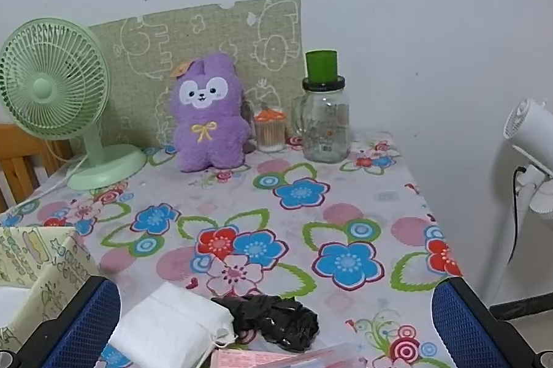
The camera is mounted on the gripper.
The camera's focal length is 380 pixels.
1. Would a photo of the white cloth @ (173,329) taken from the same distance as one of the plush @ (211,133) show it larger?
no
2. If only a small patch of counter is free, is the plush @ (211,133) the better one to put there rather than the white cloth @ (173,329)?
no
